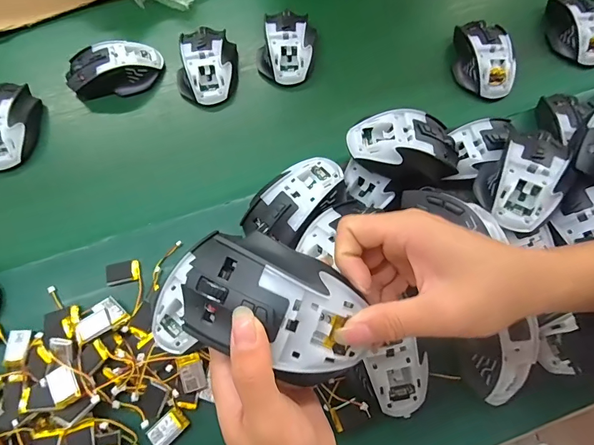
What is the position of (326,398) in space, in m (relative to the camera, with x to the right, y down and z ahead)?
(0.026, 0.157, 0.355)

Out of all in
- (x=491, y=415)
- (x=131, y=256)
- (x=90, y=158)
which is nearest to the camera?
(x=491, y=415)

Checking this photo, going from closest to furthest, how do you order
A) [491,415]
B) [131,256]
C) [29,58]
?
[491,415] → [131,256] → [29,58]

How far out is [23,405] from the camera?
0.332 metres

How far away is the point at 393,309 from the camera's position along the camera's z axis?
22.3cm

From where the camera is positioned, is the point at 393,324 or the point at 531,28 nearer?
the point at 393,324

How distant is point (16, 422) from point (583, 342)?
0.436m

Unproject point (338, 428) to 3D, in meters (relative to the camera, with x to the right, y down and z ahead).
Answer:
(0.036, 0.178, 0.346)

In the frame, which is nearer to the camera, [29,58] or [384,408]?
[384,408]

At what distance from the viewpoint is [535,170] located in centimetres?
35.1

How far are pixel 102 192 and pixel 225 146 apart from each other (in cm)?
15.6

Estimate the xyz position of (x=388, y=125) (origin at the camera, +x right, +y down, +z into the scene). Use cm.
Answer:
(8.9, -9.5, 37.2)

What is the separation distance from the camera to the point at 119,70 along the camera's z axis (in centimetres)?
46.9

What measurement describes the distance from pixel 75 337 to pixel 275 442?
9.52 inches

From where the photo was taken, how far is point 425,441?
13.55 inches

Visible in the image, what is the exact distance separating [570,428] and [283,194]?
1183 mm

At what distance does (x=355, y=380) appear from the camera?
0.343 metres

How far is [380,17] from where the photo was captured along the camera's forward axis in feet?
2.182

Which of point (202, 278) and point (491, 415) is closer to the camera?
point (202, 278)

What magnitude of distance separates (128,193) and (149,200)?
0.082 feet

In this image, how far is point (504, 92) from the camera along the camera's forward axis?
0.476 metres

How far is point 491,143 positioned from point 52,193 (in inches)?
19.56

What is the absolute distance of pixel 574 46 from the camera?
0.496 m
